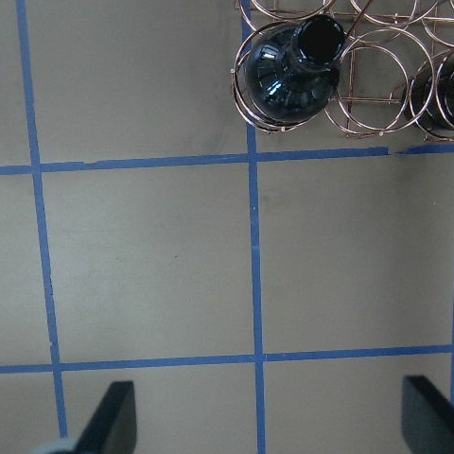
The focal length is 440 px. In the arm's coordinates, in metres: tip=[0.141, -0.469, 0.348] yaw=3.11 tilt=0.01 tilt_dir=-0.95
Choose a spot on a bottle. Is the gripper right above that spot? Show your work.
Bottle: at (292, 46)
Going straight down, the gripper lands at: (245, 250)
Gap right in the picture ≈ 0.022 m
Gap up in the picture ≈ 0.151 m
Picture right, in the arm's axes = (cos(yaw), sin(yaw)) = (cos(3.11), sin(3.11)) = (-1.000, 0.032)
Picture up, in the arm's axes = (-sin(yaw), cos(yaw)) = (-0.032, -1.000)
Move = gap right * picture right + gap up * picture up = 0.022 * (-1.000, 0.032) + 0.151 * (-0.032, -1.000) = (-0.027, -0.150) m
Goal = tip + move = (0.141, -0.469) + (-0.027, -0.150) = (0.114, -0.619) m
Distance to move = sqrt((-0.027)^2 + (-0.150)^2) = 0.152 m
Lined up (within 0.02 m)? 0.152 >= 0.02, so no
